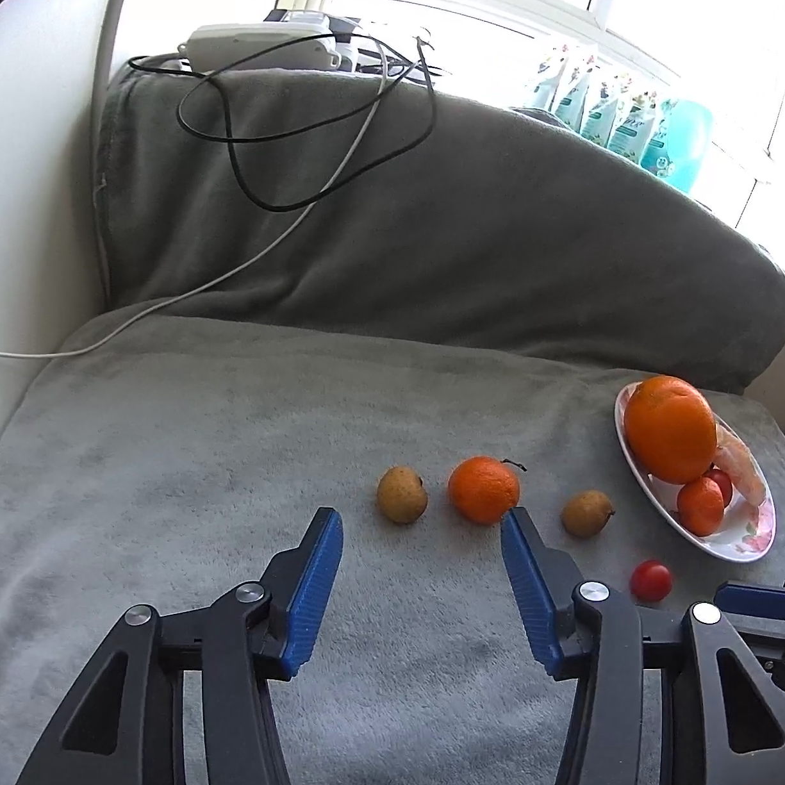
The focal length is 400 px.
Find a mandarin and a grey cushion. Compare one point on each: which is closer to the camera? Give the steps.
Mandarin: at (483, 489), depth ≈ 18.6 cm
Grey cushion: at (430, 232), depth ≈ 28.0 cm
Depths: 18.6 < 28.0
Closer to the camera: mandarin
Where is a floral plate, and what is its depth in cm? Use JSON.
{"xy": [744, 546], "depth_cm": 20.0}
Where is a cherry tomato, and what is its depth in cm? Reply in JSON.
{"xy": [652, 580], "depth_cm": 17.9}
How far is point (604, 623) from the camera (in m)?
0.064
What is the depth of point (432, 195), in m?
0.259
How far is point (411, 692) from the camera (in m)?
0.133
